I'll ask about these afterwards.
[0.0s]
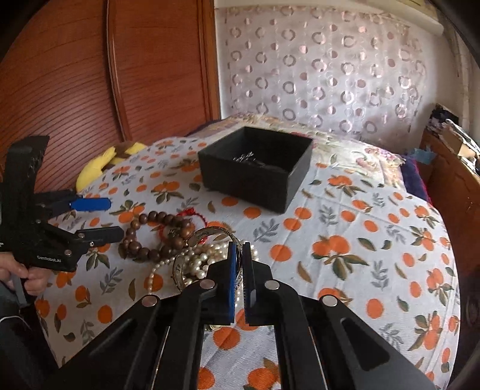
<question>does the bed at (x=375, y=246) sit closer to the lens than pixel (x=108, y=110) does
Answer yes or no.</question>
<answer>yes</answer>
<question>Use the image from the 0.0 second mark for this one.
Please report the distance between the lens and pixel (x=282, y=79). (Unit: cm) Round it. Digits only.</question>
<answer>167</answer>
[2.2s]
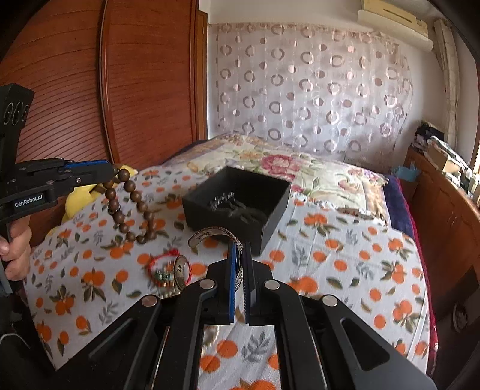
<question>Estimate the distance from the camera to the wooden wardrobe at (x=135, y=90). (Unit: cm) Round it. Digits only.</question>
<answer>74</answer>
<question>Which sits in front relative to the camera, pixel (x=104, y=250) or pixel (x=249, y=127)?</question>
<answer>pixel (x=104, y=250)</answer>
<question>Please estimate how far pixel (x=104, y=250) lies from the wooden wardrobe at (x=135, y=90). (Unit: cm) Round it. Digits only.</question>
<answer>92</answer>
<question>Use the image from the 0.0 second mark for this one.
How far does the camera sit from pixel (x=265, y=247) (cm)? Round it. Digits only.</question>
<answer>18</answer>
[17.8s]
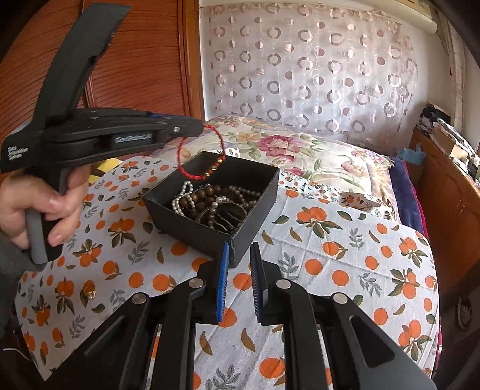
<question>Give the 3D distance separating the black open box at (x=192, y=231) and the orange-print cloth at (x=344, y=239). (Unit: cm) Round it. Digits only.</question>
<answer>19</answer>
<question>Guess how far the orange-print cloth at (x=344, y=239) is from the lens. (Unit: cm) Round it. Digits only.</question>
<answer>21</answer>
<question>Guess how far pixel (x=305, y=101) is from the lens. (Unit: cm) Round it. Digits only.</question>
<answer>163</answer>
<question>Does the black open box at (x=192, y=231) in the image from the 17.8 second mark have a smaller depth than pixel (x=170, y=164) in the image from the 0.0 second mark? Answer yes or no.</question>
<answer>yes</answer>
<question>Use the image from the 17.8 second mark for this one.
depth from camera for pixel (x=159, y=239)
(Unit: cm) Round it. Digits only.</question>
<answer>22</answer>
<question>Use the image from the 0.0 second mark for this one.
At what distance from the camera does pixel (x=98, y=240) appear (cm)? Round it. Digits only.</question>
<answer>14</answer>
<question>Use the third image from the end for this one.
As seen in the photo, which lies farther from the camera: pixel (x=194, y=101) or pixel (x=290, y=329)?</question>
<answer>pixel (x=194, y=101)</answer>
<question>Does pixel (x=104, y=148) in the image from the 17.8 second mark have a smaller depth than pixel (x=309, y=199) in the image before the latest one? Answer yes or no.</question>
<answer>yes</answer>
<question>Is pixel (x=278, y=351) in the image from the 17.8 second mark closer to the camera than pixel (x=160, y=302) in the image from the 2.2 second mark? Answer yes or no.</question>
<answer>no</answer>
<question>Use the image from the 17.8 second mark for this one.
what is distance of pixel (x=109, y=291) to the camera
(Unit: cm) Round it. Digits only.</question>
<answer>16</answer>
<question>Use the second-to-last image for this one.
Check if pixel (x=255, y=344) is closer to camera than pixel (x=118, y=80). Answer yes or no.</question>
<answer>yes</answer>
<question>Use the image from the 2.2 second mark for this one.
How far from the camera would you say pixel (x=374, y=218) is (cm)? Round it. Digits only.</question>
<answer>56</answer>
